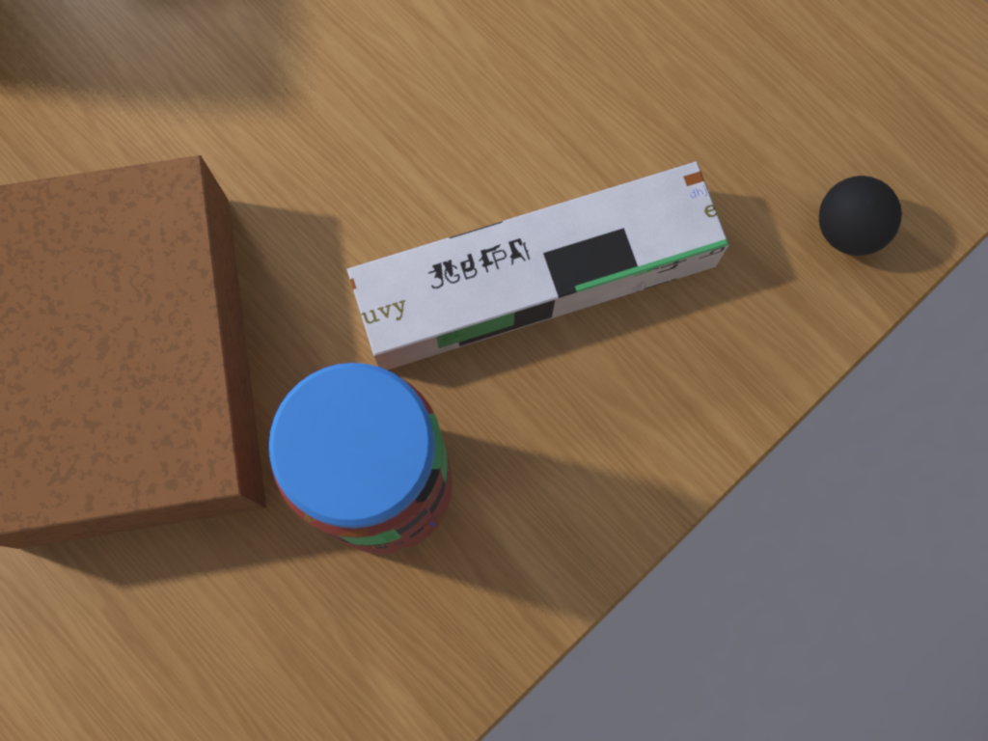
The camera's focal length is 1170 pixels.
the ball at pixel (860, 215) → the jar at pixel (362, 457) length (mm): 282
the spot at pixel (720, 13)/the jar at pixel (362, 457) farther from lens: spot at pixel (720, 13)
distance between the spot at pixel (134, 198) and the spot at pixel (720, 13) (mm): 322
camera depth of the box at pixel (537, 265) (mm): 561
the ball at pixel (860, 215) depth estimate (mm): 566
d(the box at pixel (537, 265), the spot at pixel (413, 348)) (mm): 72
